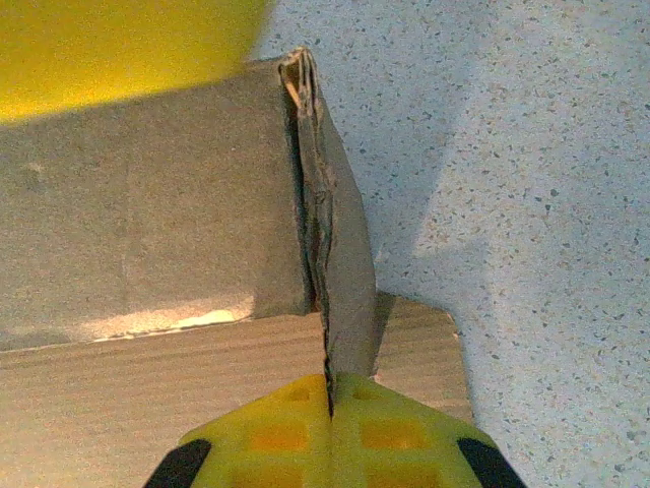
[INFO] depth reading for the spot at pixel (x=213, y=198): 7.3 centimetres
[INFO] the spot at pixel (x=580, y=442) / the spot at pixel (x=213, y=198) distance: 22.6 centimetres
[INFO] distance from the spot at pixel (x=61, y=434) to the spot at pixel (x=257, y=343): 12.7 centimetres
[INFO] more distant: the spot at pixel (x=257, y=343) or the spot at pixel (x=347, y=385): the spot at pixel (x=257, y=343)
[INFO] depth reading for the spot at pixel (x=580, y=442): 20.1 centimetres
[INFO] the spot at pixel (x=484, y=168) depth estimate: 22.6 centimetres
